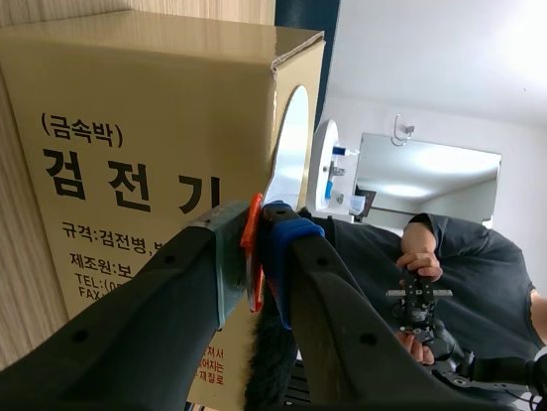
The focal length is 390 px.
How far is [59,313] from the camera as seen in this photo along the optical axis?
0.631ft

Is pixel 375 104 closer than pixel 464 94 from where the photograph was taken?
No

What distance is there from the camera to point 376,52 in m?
2.04

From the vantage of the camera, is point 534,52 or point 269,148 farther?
point 534,52

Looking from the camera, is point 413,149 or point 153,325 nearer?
point 153,325

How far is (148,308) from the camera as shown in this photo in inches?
2.74

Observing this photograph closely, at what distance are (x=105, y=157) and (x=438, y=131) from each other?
107.62 inches

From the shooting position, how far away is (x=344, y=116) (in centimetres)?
269.4

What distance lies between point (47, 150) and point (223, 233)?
8.4 cm

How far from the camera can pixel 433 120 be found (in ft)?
8.43

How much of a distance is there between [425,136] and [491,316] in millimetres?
1807

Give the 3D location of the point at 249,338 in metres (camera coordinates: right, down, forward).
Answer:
(-0.010, 0.053, 0.156)

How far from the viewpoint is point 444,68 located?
2028mm

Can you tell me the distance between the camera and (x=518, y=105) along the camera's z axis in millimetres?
2218

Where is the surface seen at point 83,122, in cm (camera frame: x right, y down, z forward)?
(-6.3, -2.8, 13.2)

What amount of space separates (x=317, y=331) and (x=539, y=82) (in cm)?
240.0

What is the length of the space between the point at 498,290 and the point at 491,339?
0.13m

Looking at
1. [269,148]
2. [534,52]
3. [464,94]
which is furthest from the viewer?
[464,94]

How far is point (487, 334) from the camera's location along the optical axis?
986mm

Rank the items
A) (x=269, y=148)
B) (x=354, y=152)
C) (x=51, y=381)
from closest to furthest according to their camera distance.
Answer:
(x=51, y=381), (x=269, y=148), (x=354, y=152)

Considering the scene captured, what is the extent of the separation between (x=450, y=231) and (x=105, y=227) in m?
1.03

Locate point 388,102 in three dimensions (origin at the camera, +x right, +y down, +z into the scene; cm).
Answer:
(78.9, -70.1, 261.2)

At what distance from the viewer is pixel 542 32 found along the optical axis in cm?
155.5
